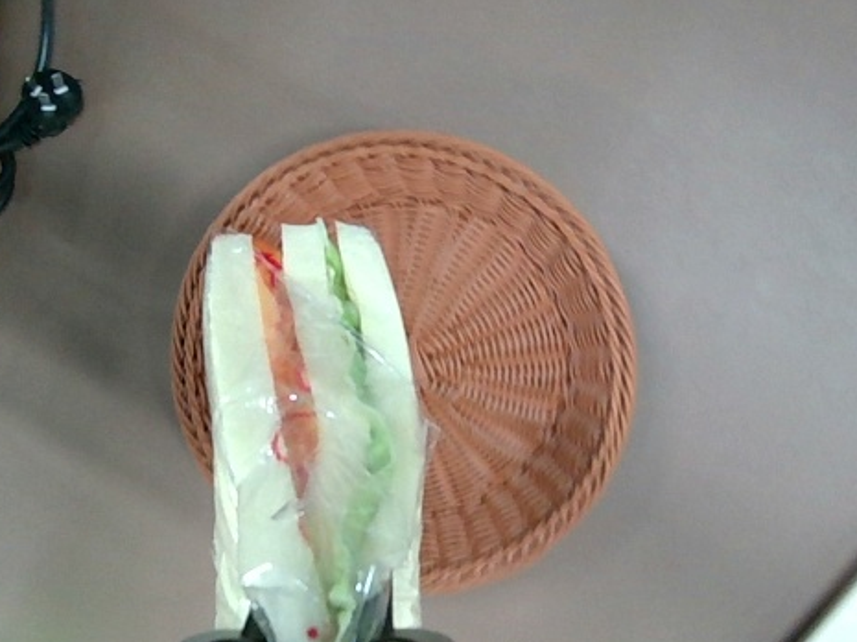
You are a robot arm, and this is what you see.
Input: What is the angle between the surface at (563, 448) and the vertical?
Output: ~33 deg.
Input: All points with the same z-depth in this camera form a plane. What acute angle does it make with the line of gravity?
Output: ~80 deg.
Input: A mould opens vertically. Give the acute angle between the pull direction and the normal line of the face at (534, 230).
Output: ~60 deg.
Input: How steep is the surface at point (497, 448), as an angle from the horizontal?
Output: ~2 deg.
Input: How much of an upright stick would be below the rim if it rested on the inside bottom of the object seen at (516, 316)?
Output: ~4.2 cm.
